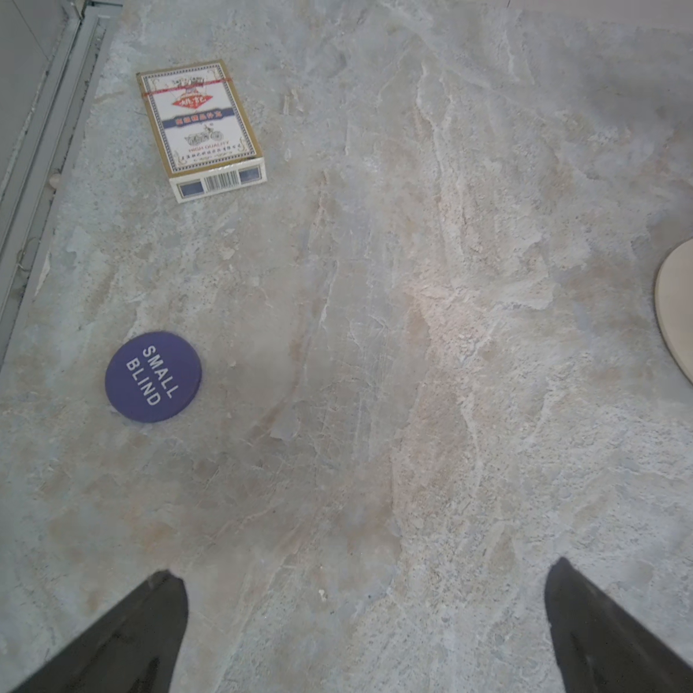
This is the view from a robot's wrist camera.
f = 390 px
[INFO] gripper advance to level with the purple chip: 118 mm
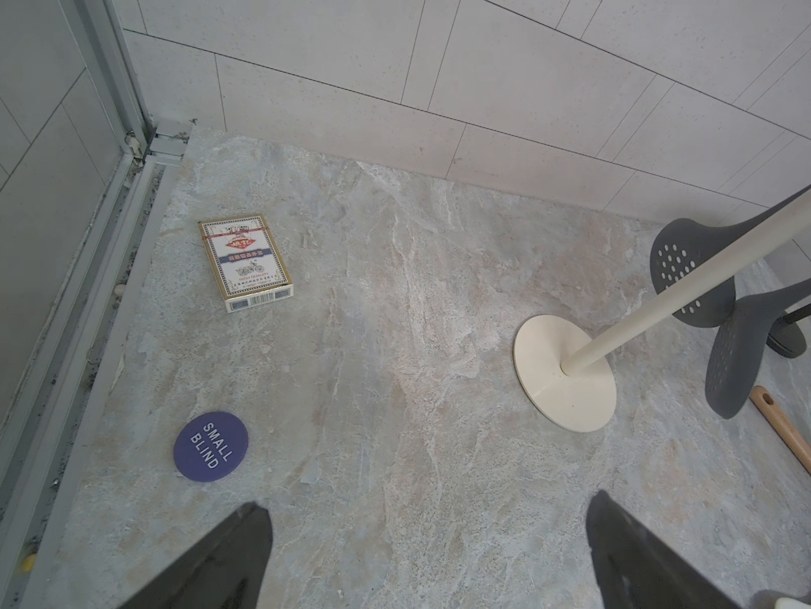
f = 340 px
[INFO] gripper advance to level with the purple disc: 127 mm
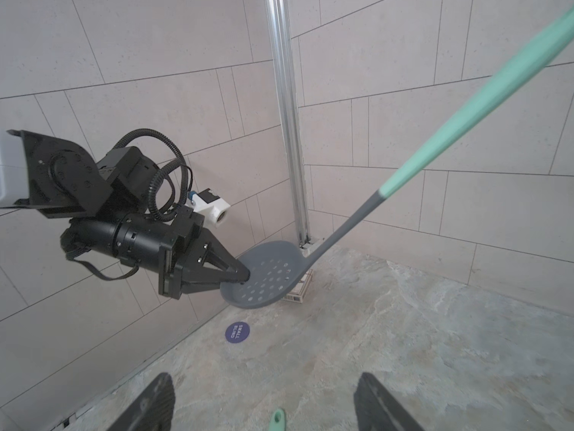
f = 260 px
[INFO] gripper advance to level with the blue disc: 313 mm
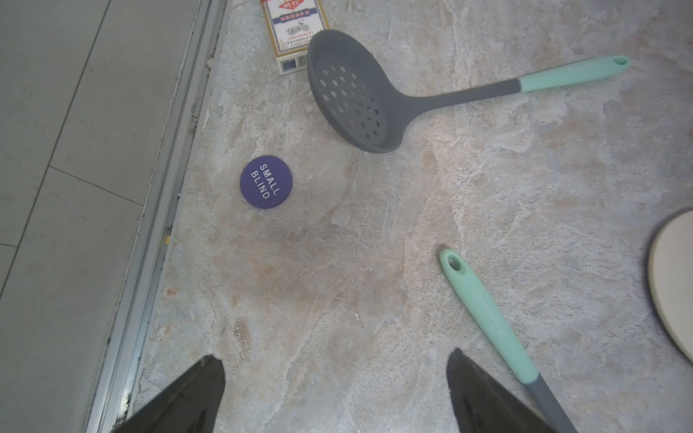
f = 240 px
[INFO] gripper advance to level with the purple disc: 152 mm
